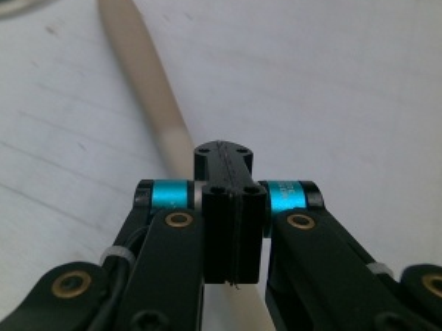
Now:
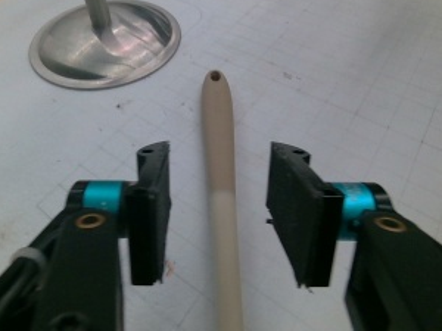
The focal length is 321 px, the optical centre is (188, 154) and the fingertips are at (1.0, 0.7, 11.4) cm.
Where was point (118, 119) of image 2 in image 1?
[55, 46]
